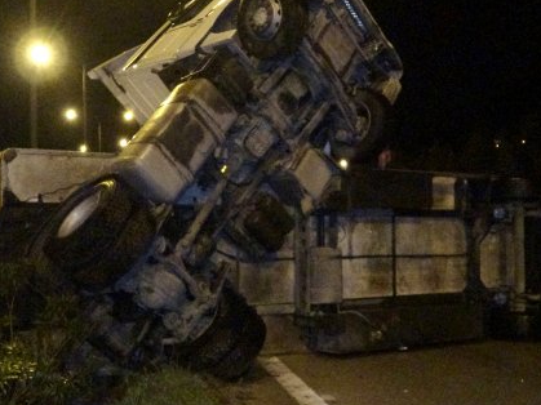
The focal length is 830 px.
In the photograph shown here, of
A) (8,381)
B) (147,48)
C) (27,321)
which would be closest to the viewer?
(8,381)

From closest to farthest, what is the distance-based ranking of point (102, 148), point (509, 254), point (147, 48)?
point (147, 48), point (509, 254), point (102, 148)

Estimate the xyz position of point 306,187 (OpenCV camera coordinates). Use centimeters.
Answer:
(39, -16, 905)

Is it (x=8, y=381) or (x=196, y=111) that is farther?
(x=196, y=111)

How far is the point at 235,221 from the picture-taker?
891 centimetres

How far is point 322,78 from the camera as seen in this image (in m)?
9.23

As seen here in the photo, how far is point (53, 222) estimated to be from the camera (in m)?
7.79

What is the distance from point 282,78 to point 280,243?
1.80 meters

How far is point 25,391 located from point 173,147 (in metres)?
3.49

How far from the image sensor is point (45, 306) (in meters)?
6.80

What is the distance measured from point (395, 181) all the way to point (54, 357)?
6.11 meters

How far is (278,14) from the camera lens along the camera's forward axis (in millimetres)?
8572

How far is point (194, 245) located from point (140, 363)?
1.30 metres

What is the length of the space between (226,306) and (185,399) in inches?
73.7

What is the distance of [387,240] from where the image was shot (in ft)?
35.8

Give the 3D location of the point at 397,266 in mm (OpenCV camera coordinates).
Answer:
(1666, 839, 10961)

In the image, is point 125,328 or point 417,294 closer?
point 125,328

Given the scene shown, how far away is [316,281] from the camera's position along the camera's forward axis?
982 centimetres

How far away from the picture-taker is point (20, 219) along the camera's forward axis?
8234mm

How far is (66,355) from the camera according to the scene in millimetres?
6760

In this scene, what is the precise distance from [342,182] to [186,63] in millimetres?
2362

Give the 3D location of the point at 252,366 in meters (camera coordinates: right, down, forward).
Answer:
(-0.20, 1.80, 9.18)

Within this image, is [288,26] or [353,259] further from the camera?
[353,259]
